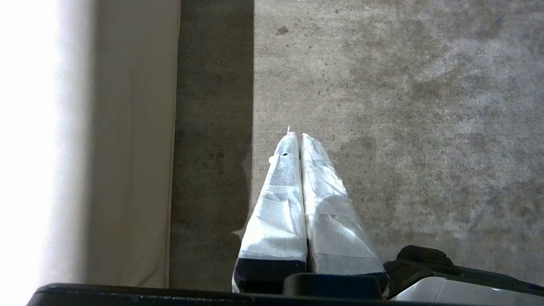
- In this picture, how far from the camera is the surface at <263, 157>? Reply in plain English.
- 24.7 inches, roughly.
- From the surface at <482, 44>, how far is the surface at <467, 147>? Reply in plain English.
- Looks like 10.3 inches.
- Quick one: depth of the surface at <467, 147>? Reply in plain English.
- That's 25.5 inches.
